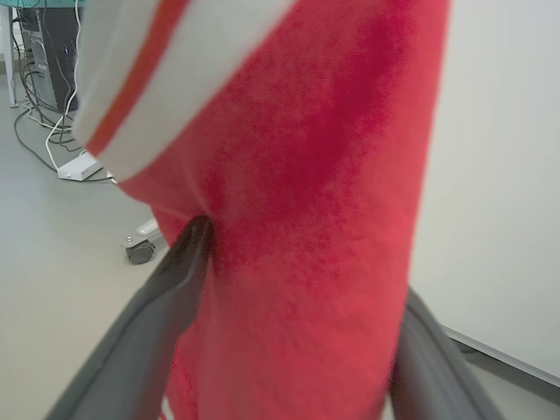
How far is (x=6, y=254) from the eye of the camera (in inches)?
32.59

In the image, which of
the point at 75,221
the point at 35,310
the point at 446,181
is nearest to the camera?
the point at 446,181

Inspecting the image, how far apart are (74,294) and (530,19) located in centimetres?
92.6

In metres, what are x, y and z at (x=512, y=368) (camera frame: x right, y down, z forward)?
(0.468, 0.319, 0.680)

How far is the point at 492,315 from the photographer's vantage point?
1.967ft

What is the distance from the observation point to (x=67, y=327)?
26.51 inches

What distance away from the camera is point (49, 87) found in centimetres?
152.2

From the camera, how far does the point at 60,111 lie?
158.8 cm

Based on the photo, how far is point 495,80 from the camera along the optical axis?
46.6cm

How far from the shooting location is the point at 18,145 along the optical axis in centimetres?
132.7

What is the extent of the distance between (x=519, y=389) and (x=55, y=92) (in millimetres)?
1924

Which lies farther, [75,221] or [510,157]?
[75,221]

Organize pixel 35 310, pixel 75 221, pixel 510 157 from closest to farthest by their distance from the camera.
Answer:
pixel 510 157, pixel 35 310, pixel 75 221

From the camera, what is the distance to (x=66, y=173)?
1155 millimetres

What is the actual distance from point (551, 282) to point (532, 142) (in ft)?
0.740

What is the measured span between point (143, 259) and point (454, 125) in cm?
72.3

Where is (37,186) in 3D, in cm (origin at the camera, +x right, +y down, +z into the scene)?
(-77.4, -7.5, 109.5)

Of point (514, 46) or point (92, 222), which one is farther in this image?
point (92, 222)

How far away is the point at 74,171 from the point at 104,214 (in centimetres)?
28.5

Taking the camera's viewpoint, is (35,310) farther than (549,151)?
Yes

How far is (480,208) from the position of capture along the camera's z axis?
541 mm

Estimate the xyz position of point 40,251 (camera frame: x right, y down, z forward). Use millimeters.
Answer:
(-590, 102, 847)

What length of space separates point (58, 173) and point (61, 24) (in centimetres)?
75.1
